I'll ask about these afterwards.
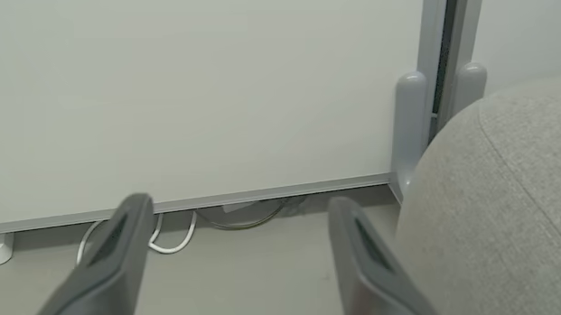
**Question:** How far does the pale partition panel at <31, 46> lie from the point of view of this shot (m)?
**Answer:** 0.519 m

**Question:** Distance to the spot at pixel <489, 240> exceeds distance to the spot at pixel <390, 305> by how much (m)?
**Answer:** 0.181 m

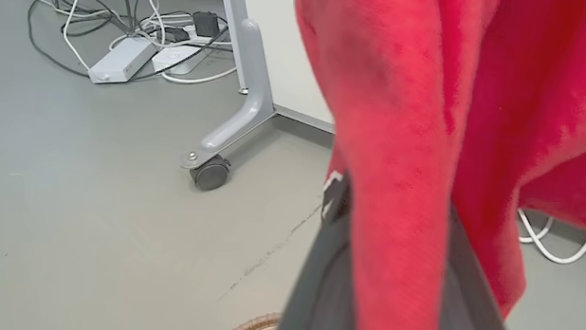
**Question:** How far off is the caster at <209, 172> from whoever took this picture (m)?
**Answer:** 0.823 m

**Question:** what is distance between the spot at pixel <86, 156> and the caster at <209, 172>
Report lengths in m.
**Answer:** 0.282 m

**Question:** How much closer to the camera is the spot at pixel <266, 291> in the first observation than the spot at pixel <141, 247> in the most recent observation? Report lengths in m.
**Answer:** 0.154 m

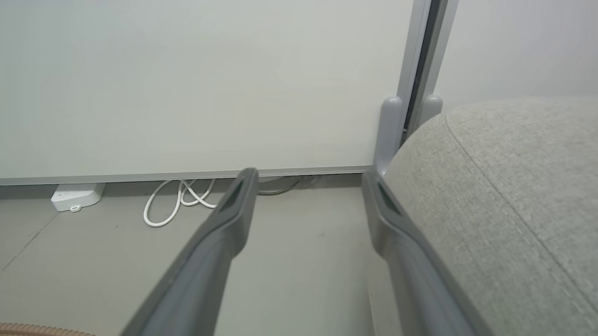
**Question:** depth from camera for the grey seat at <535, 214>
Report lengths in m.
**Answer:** 0.123 m

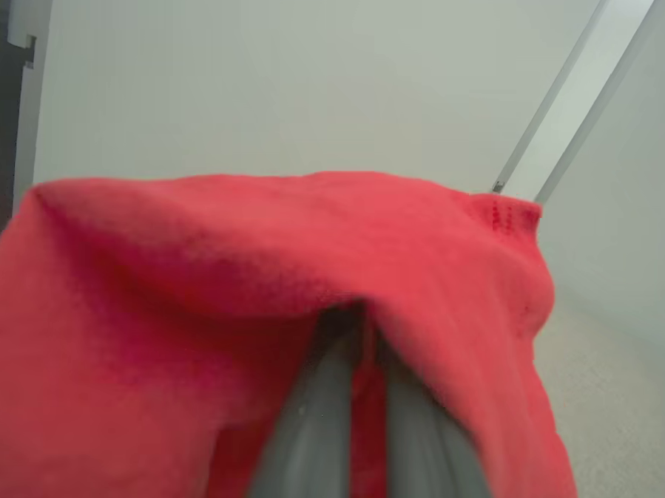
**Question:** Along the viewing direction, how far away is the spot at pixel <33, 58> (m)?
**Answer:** 0.395 m

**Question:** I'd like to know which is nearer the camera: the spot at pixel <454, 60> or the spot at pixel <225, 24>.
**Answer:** the spot at pixel <225, 24>

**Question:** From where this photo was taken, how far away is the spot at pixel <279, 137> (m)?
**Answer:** 0.601 m

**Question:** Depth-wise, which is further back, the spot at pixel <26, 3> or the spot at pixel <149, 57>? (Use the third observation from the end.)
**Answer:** the spot at pixel <26, 3>

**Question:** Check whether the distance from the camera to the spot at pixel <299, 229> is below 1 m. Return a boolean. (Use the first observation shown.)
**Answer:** true

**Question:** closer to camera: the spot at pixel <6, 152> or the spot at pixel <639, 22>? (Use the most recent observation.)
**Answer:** the spot at pixel <6, 152>

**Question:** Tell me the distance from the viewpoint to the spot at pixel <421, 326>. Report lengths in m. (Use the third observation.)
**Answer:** 0.056 m

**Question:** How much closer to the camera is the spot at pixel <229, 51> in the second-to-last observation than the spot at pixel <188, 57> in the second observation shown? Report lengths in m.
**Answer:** 0.733 m

